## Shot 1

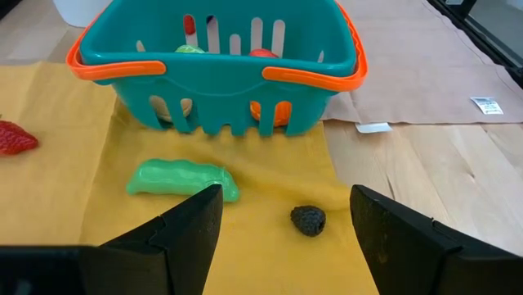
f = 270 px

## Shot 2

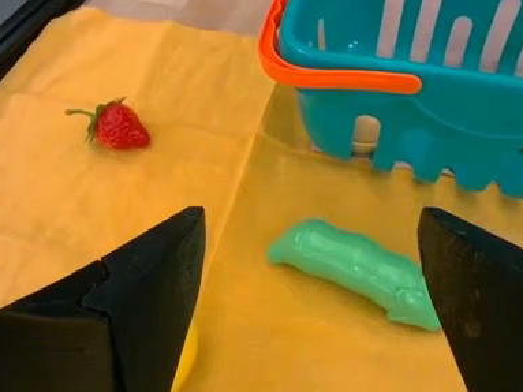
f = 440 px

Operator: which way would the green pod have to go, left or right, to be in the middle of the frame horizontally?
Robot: Left
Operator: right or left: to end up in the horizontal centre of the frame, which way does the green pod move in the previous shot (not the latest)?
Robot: Right
